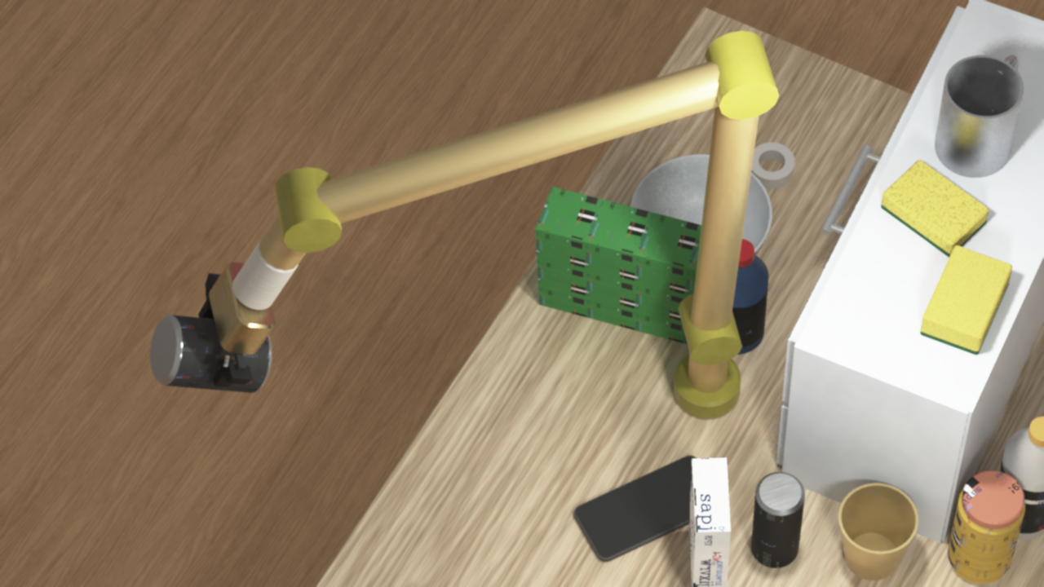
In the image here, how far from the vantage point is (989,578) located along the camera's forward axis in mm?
2948

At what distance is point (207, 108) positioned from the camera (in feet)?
14.396

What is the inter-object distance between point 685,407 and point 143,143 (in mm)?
1550

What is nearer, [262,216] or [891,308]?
[891,308]

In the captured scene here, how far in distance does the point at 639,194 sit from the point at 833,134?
273 millimetres

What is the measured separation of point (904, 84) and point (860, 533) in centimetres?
151.9

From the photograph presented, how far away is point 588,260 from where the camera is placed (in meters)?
3.059

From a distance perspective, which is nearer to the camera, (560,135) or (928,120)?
(560,135)

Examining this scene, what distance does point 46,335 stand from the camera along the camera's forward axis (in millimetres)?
4166

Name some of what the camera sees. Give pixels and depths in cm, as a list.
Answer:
- box [616,262]: 304.4 cm
- jar [986,527]: 285.3 cm

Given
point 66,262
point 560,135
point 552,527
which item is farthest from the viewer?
point 66,262

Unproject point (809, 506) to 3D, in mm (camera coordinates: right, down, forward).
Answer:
(323, 239, 3023)

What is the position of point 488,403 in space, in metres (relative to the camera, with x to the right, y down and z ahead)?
(-0.038, 0.127, 3.109)

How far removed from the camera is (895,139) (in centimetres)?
294.5

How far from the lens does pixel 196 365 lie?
2.788 m

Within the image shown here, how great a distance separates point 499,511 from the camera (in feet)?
9.950

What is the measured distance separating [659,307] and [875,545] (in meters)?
0.367

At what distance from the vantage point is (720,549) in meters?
2.858
